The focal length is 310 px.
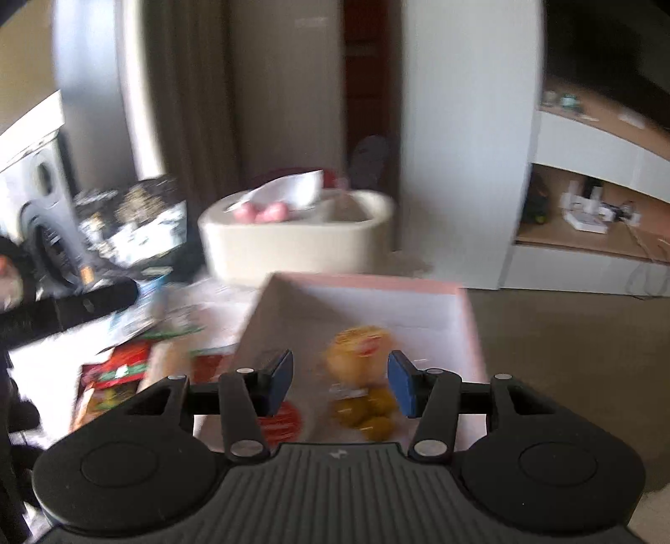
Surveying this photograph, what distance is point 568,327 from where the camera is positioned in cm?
103.5

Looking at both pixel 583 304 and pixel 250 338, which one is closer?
pixel 250 338

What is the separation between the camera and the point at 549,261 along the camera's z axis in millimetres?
1074

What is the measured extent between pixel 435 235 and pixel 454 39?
0.699 metres

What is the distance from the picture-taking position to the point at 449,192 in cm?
98.7

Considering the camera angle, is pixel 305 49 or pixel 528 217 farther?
pixel 528 217

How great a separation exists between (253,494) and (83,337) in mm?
435

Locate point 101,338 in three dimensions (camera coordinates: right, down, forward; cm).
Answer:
(-31.5, 7.2, 32.1)

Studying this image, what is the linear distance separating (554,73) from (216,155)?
3.812 ft

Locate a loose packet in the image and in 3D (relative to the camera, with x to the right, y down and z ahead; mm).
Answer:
(119,366), at (-229, 86, 259)

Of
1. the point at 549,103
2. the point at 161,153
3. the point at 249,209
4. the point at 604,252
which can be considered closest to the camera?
the point at 249,209

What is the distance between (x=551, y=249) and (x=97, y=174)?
1.577 metres

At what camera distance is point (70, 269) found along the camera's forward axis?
2.951 feet

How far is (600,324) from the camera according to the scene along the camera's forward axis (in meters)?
1.025

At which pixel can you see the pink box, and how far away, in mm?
(471, 331), 243 mm

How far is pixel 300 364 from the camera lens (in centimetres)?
29.5

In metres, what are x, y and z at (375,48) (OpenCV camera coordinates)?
(0.141, -0.907, 0.943)

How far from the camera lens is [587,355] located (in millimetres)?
917

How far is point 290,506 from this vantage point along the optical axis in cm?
4.1
